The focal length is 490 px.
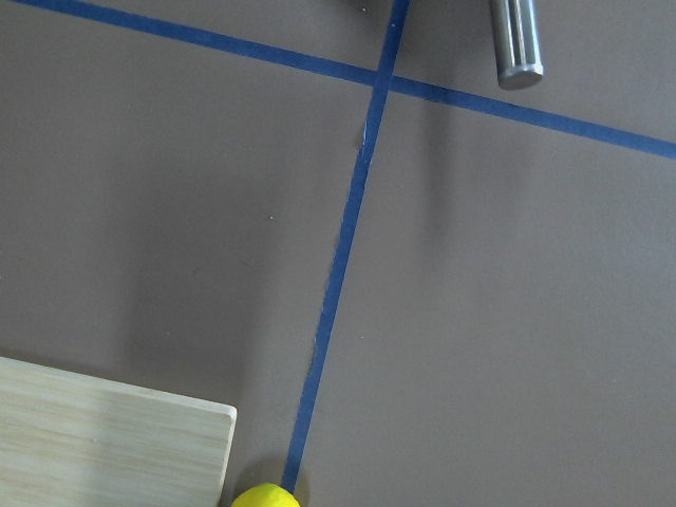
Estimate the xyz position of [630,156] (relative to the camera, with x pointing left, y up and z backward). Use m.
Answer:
(-0.200, 0.065, -0.335)

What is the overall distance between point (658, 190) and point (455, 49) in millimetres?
171

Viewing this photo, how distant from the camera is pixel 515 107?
1.084 feet

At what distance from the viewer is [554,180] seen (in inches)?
13.16

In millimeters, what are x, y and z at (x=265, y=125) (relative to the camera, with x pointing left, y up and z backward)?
(49, 85, -327)

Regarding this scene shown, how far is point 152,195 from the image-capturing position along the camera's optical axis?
1.076 ft

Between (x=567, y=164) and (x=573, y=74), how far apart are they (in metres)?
0.061

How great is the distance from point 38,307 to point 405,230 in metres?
0.254

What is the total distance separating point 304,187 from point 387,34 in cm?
11.6

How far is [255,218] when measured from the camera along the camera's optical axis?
1.084 feet

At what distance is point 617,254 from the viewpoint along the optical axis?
0.339 m

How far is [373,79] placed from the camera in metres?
0.327

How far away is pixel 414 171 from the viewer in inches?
13.04

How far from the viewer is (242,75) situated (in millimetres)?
325

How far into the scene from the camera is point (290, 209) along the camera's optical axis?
33.1 centimetres

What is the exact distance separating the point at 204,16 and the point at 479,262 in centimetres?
24.7

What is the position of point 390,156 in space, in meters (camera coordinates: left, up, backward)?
(-0.034, 0.064, -0.330)

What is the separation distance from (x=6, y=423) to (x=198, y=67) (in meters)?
0.268
